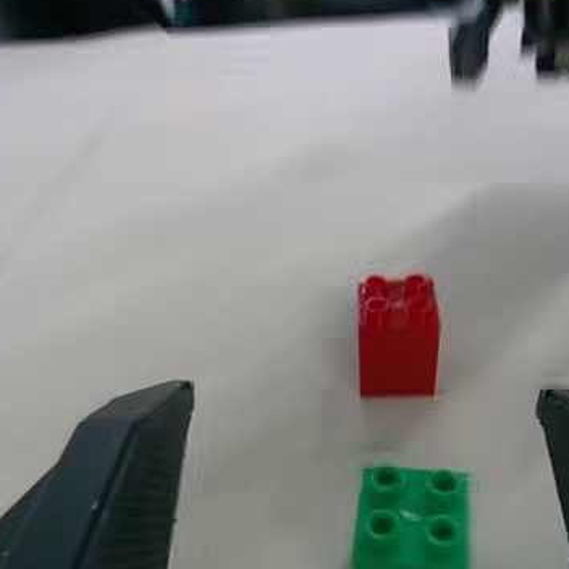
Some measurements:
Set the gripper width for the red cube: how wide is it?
Approx. 3.0 cm.

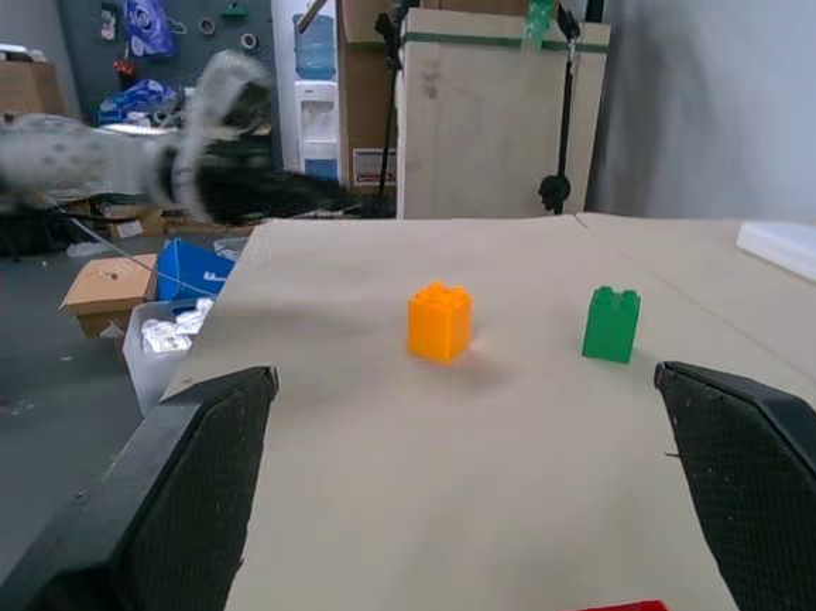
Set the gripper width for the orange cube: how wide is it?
Approx. 4.0 cm.

